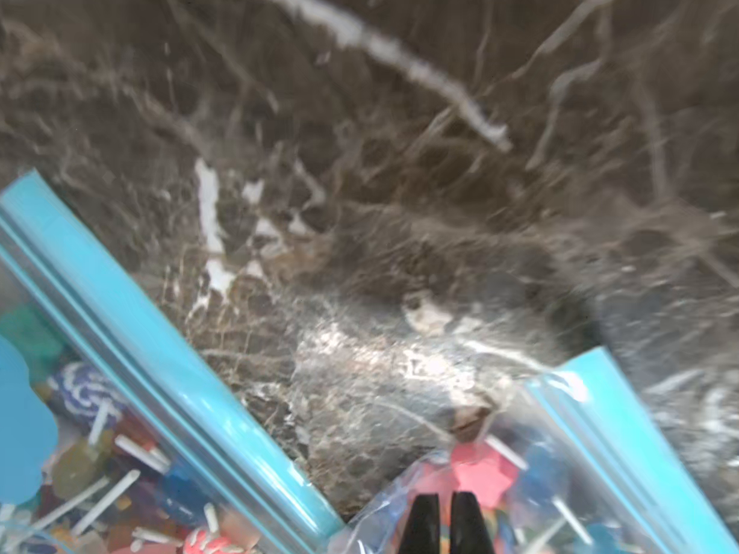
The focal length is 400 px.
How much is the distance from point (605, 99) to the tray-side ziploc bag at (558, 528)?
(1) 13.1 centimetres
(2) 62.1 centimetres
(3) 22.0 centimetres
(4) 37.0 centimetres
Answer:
(1)
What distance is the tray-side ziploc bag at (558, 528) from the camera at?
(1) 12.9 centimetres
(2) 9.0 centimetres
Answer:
(1)
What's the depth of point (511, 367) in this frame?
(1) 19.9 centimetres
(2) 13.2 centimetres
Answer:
(2)
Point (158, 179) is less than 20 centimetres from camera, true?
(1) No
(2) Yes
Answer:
(2)
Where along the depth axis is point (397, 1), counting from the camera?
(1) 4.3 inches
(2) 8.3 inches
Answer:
(1)
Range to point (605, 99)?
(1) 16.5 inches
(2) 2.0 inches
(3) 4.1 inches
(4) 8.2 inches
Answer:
(3)
